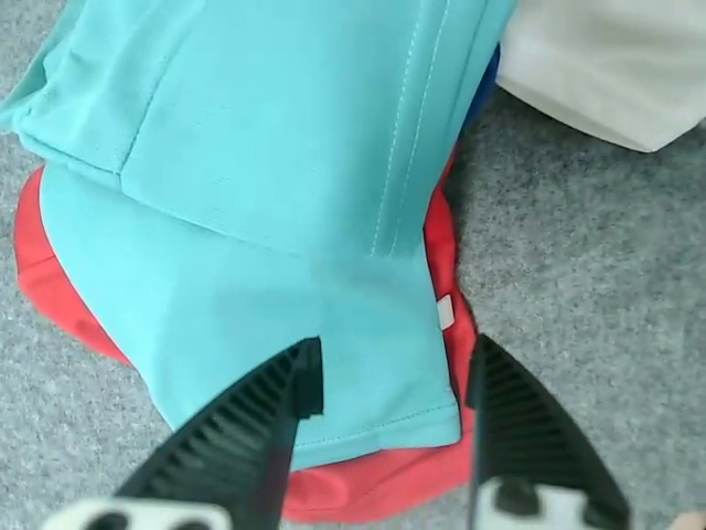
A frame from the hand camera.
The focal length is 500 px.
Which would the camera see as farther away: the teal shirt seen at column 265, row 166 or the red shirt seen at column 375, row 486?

red shirt

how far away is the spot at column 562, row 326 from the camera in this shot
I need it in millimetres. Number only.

210

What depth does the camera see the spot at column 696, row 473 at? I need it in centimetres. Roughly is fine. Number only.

20

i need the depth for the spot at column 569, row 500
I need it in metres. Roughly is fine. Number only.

0.07

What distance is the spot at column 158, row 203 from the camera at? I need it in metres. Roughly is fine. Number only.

0.16

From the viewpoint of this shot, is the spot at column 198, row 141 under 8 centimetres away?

No

